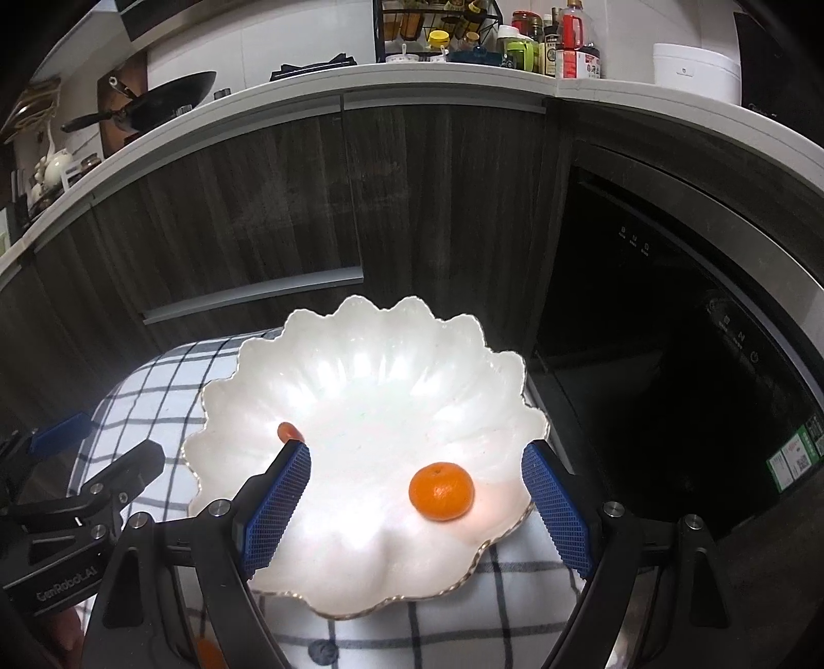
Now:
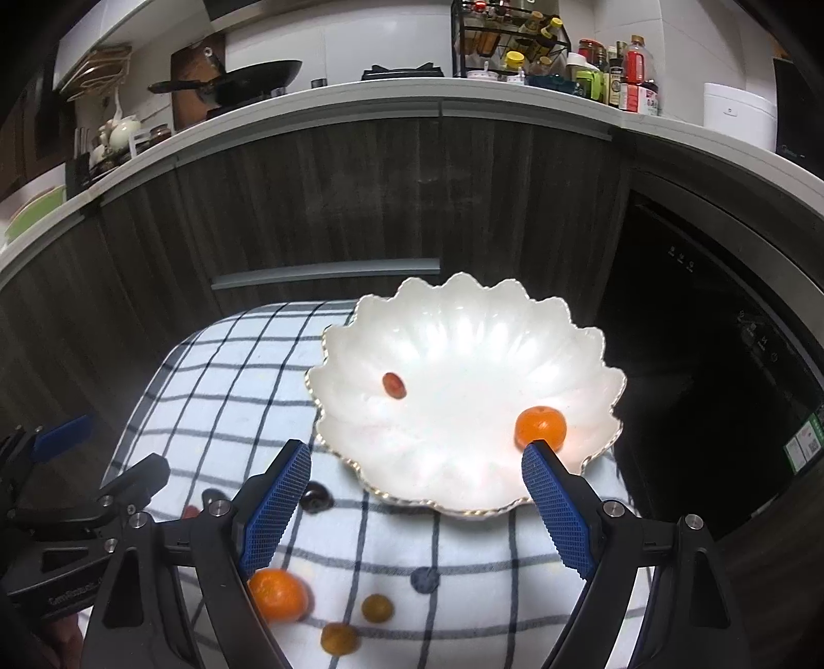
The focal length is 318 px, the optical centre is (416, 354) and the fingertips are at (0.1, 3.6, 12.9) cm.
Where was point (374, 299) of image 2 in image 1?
[257, 341]
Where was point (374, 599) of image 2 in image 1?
out of view
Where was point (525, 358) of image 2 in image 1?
[432, 393]
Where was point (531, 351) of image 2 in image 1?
[438, 385]
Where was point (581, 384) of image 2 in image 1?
[496, 424]
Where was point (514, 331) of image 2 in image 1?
[420, 360]
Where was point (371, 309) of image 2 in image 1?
[254, 353]
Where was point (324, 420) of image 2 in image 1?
[201, 496]
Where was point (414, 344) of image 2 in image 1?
[308, 385]
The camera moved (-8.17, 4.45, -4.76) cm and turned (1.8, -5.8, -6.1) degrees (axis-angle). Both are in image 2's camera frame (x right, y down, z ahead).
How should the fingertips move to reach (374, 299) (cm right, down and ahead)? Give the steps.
In image 1: (257, 341)
Lens distortion: too large to triangulate
Depth ≈ 35.5 cm
Right of the camera = (x - centre x) · depth / focal length = (374 - 416) · 35.5 / 318 = -4.7 cm
Down from the camera = (y - centre y) · depth / focal length = (299 - 354) · 35.5 / 318 = -6.1 cm
Offset = (right, down, depth) - fingertips = (-4.7, -6.1, 35.5) - (0.1, 3.6, 12.9) = (-4.8, -9.7, 22.6) cm
Between the fingers? no
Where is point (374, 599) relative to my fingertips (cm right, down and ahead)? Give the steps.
In image 1: out of view, so can't triangulate
Depth ≈ 17.1 cm
Right of the camera ≈ -2.9 cm
Down from the camera ≈ 17.1 cm
Offset = (right, down, depth) - fingertips = (-2.9, 17.1, 17.1) - (0.1, 3.6, 12.9) = (-3.0, 13.5, 4.2) cm
Between the fingers? no
